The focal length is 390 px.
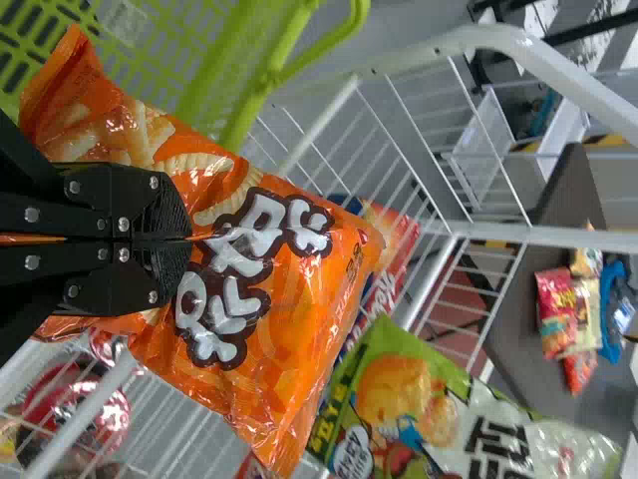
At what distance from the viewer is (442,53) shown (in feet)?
1.073

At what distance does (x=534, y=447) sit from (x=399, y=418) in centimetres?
10.8

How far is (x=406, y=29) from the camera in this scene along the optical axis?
5.730 feet

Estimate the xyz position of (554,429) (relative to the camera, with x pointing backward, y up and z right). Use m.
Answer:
(-0.318, -0.158, 0.189)

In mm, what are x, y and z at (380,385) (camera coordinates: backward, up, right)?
(-367, -139, 53)

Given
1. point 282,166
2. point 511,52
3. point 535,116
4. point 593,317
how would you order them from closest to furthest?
point 511,52 → point 282,166 → point 593,317 → point 535,116

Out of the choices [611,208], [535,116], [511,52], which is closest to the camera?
[511,52]

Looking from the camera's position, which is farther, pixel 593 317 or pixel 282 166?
pixel 593 317

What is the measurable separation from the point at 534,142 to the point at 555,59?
7.271 ft

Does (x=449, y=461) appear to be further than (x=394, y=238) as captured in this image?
No

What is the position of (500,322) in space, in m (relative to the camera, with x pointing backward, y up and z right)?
(-1.007, -0.221, 0.457)

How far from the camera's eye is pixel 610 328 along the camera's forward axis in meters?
1.360

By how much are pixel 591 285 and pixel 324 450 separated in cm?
117.1

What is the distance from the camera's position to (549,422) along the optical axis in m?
0.322

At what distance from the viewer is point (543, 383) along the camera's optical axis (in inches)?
46.51

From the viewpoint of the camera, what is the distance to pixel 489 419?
330 mm

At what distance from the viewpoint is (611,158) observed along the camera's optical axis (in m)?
1.503

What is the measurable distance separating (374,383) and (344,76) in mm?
311

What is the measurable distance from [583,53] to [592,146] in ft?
5.296

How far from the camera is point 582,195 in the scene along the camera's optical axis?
4.117 ft

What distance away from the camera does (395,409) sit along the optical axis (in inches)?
13.80

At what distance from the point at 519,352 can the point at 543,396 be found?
9.81 inches

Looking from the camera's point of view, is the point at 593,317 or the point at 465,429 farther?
the point at 593,317
